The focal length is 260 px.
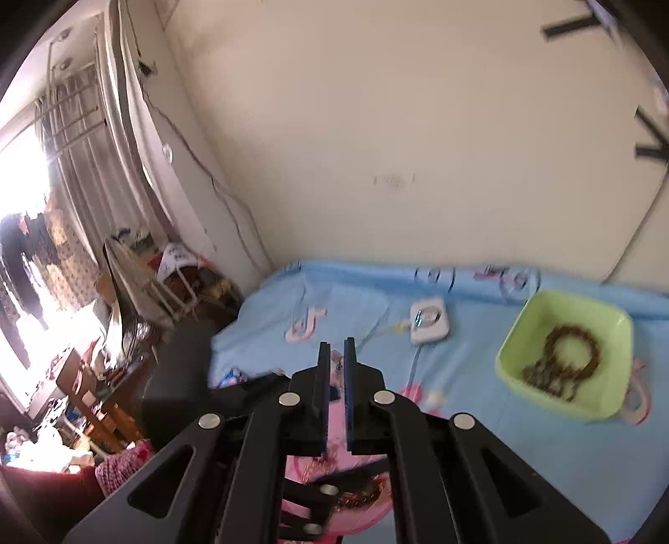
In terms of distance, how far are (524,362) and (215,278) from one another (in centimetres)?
85.8

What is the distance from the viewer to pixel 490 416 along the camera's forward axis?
228 mm

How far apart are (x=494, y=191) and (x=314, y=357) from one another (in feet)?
1.305

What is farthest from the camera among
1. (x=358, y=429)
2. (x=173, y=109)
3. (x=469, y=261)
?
(x=173, y=109)

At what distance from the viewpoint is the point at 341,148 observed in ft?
1.414

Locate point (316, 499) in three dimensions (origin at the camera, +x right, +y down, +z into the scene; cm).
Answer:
(-1.1, 12.2, 10.9)

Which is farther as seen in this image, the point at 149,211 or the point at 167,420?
the point at 149,211

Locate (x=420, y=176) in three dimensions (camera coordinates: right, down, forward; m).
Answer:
(0.135, -0.175, 0.373)

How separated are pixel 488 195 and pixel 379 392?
360 mm

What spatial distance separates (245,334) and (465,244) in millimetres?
520

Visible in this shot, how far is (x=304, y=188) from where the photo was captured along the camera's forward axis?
0.558 m

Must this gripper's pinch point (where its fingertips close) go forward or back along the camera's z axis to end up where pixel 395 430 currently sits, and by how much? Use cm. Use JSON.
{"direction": "back", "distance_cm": 6.9}

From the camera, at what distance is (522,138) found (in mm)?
230

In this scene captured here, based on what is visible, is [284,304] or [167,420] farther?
[284,304]

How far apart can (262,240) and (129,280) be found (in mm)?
471

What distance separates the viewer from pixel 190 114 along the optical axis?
587 millimetres

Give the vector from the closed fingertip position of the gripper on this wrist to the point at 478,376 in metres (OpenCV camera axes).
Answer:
(0.181, 0.081, 0.150)

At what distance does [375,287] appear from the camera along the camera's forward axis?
1.749 feet

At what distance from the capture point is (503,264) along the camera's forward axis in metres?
0.362

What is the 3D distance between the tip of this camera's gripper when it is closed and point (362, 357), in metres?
0.282

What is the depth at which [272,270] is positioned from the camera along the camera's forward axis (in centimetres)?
86.6

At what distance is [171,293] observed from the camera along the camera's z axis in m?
0.727

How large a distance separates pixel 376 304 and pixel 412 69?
0.418 metres

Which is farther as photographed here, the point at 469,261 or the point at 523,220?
the point at 469,261

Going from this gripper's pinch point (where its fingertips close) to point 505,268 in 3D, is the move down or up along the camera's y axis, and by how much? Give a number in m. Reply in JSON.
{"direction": "up", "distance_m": 0.063}

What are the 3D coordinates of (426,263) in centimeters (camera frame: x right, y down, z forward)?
(17.3, -4.1, 47.2)

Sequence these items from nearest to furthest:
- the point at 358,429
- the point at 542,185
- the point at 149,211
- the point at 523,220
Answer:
1. the point at 358,429
2. the point at 542,185
3. the point at 523,220
4. the point at 149,211
